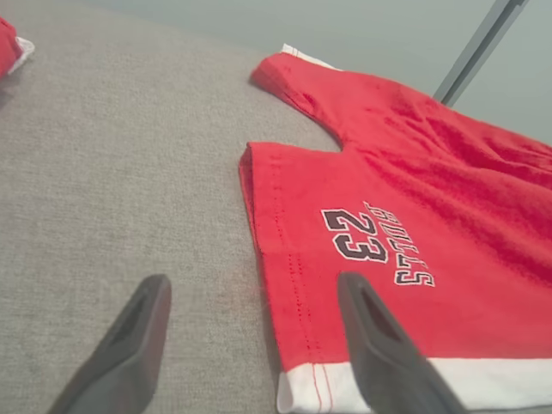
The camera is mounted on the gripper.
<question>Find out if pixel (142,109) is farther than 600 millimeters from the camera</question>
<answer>No.</answer>
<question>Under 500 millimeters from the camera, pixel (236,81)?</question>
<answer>Yes.</answer>
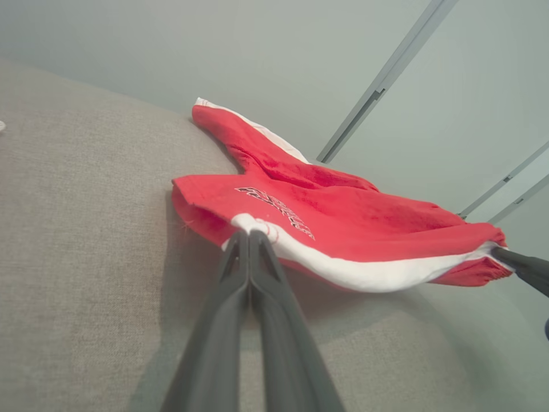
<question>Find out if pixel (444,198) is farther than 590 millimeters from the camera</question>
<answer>Yes.</answer>
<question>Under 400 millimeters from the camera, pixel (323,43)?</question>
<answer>No.</answer>
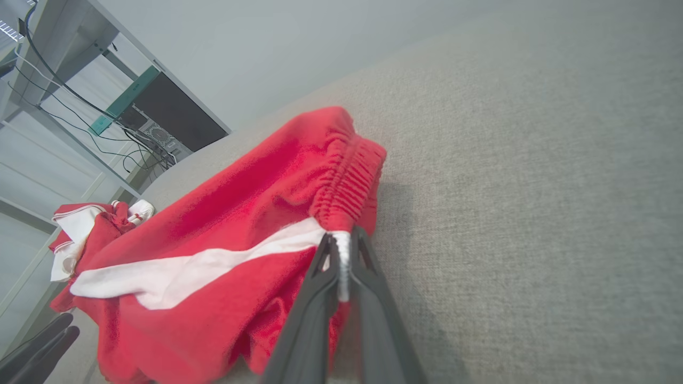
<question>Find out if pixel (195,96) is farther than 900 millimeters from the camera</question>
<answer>No.</answer>
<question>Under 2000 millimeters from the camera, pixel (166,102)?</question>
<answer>Yes.</answer>
